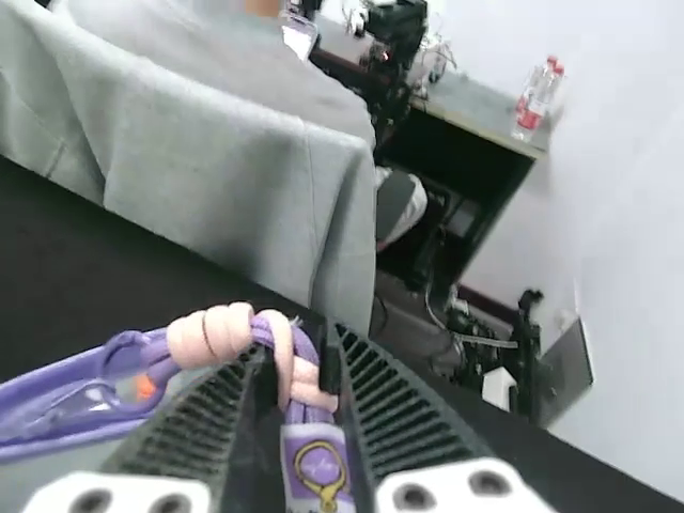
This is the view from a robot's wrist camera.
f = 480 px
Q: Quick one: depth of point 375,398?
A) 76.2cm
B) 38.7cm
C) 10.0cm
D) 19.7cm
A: C) 10.0cm
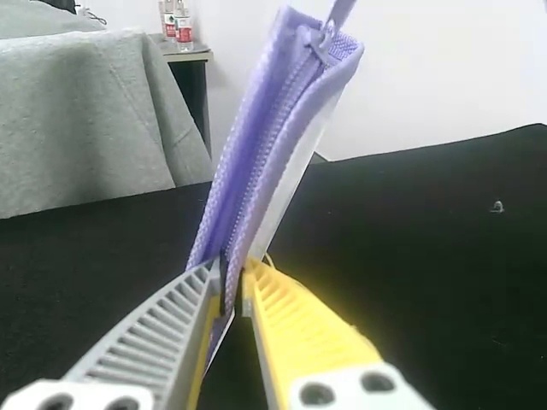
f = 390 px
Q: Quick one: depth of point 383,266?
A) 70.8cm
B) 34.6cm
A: B) 34.6cm
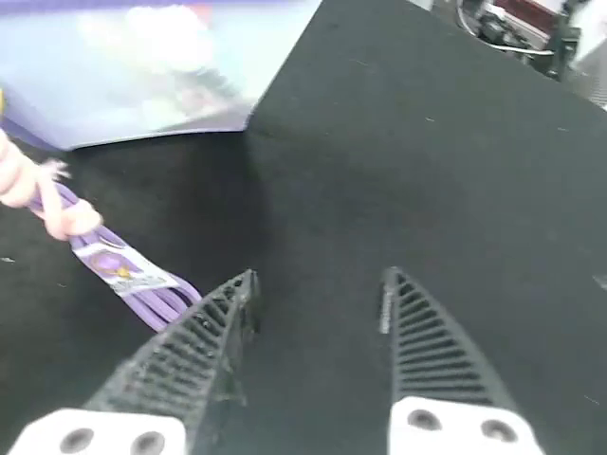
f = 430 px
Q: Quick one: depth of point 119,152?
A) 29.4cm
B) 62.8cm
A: A) 29.4cm
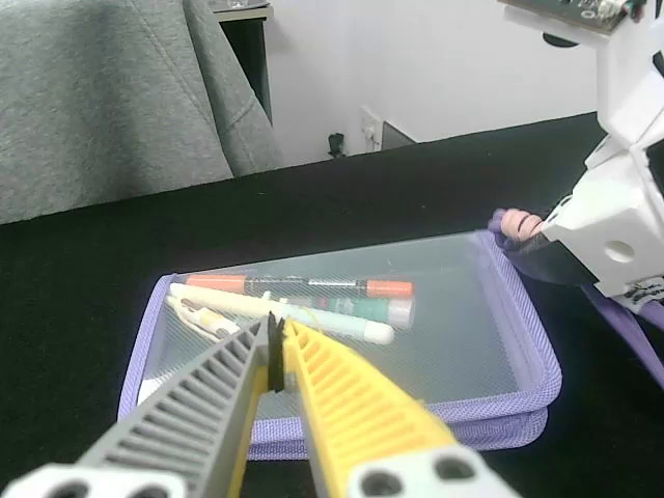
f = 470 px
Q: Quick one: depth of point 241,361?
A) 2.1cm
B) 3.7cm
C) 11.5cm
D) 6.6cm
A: C) 11.5cm
